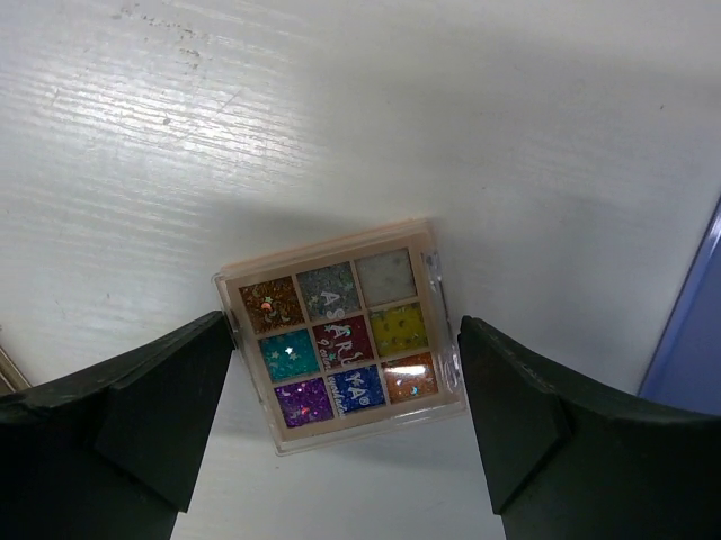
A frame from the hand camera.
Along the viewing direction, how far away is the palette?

Approximately 5.9 in

